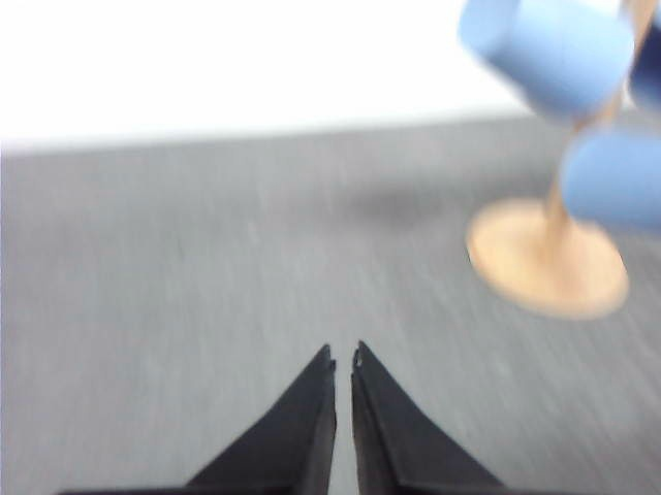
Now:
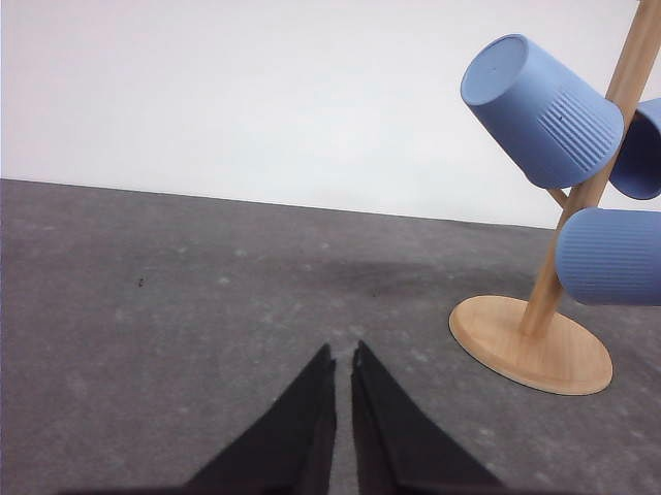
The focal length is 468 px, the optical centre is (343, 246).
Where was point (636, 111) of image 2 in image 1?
[651, 24]
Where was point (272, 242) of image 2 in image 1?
[291, 177]
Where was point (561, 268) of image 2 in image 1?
[569, 201]
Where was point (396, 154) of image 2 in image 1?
[406, 51]
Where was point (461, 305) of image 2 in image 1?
[477, 225]
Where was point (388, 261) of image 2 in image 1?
[407, 179]
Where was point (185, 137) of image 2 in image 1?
[187, 73]
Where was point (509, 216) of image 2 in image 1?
hidden
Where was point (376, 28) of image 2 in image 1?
out of view
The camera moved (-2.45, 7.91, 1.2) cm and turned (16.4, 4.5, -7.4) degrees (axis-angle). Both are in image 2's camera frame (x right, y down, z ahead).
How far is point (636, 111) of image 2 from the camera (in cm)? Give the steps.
In image 1: (651, 24)
Lens distortion: small
With the camera's turn undone = (651, 24) rotated by (-16.4, -4.5, 7.4) degrees = (595, 211)
Parallax in y = 211 − 111 = 100 px
Pixels from centre = 211 − 246 = -35 px
Depth = (focal length × move down − pixels from centre × move ahead) / parallax = (468 × 7.91 − (-35) × 1.2) / 100 = (3701.88 − (-42)) / 100 = 3743.88 / 100 = 37.4 cm
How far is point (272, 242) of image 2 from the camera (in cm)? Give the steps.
In image 1: (291, 177)
Lens distortion: small
With the camera's turn undone = (291, 177) rotated by (-16.4, -4.5, 7.4) degrees = (254, 303)
Parallax in y = 303 − 242 = 61 px
Pixels from centre = 303 − 246 = 57 px
Depth = (focal length × move down − pixels from centre × move ahead) / parallax = (468 × 7.91 − 57 × 1.2) / 61 = (3701.88 − 68.4) / 61 = 3633.48 / 61 = 59.6 cm
